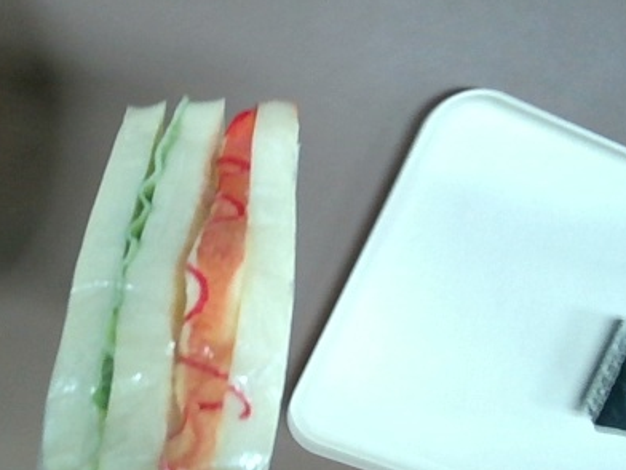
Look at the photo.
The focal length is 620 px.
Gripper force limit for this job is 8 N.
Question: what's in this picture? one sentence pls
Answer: A wrapped sandwich with green and red-orange fillings lies on a grey-brown surface to the left of a white tray, with a dark grey object at the right edge.

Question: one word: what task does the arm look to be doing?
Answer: Picking

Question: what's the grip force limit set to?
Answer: The gripper force limit is 8 N.

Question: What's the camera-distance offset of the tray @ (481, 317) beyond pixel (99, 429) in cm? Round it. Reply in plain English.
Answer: Looks like 31 centimetres.

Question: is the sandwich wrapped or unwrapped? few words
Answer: wrapped in clear film

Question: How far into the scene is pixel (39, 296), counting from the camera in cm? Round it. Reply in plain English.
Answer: Roughly 39 centimetres from the viewpoint.

